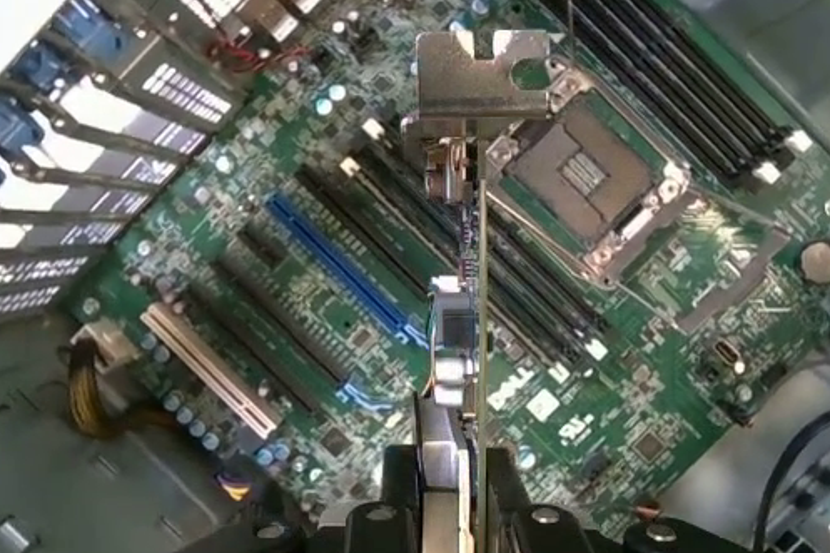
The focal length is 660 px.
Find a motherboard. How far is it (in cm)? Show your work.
Position in the image: (683, 244)
Opposite edges: (265, 470), (695, 20)
Apparent size = sqrt((695 - 265)**2 + (470 - 20)**2) = 622 px
True size ~ 30.5 cm
Distance from the camera = focal length * true size / apparent size = 660 * 30.5 / 622 = 32.4 cm
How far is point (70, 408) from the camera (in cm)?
29.0
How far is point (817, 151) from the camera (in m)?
0.314
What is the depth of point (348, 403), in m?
0.330
